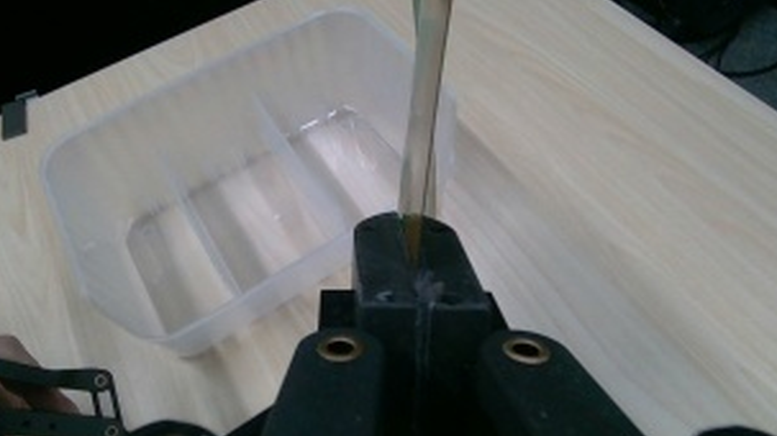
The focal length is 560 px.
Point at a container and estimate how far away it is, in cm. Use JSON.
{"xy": [216, 183], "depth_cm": 43.2}
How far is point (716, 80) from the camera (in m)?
0.436
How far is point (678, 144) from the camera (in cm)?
40.6
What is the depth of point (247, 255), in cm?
39.5
